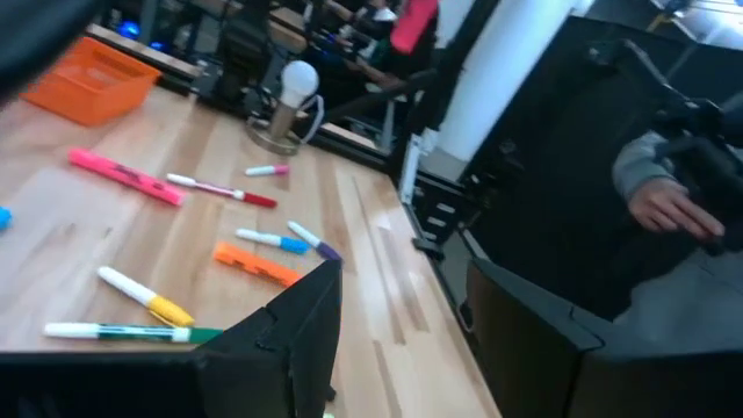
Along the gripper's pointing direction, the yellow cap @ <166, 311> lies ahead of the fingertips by 0.161 m.
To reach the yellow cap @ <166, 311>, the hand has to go left.
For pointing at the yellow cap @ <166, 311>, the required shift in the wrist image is down.
